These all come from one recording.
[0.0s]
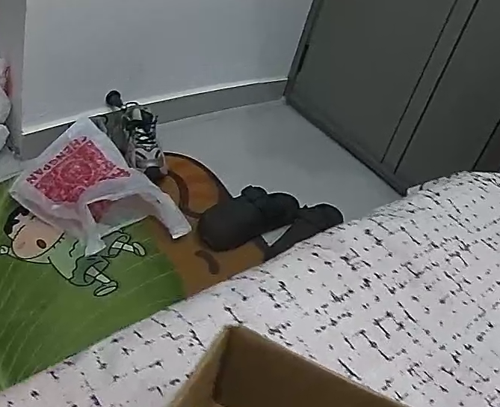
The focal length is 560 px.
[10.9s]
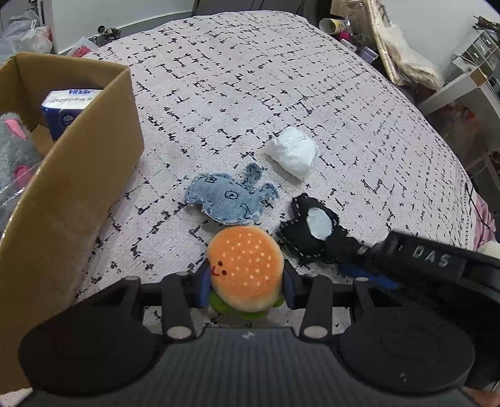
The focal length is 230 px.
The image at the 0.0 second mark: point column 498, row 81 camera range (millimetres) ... 1276
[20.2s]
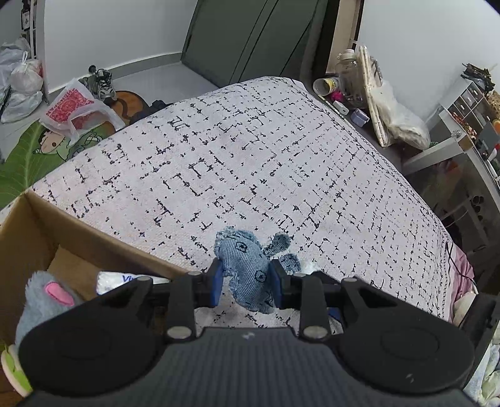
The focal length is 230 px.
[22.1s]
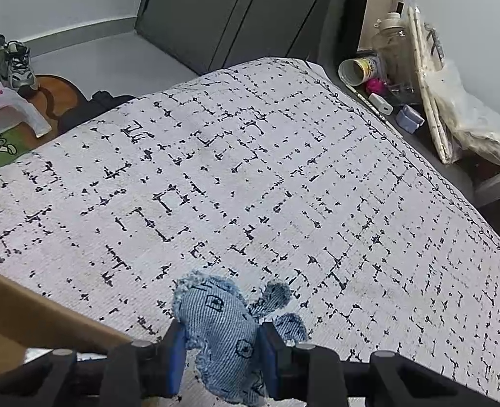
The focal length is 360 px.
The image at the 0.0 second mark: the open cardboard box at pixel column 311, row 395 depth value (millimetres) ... 372
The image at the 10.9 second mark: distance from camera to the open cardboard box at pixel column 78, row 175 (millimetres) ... 94
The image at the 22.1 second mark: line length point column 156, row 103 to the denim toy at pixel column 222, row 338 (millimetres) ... 314
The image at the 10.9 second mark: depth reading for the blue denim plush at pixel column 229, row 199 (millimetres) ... 168
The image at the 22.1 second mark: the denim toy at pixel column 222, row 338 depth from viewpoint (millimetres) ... 133
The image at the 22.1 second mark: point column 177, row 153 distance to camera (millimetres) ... 348
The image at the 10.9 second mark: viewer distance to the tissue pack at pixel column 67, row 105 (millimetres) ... 99
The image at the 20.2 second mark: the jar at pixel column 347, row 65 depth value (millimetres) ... 637
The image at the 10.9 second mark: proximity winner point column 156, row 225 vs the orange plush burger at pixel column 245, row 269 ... orange plush burger at pixel column 245, row 269
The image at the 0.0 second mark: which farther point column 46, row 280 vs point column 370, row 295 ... point column 46, row 280
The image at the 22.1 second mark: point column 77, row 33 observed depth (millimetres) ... 1175
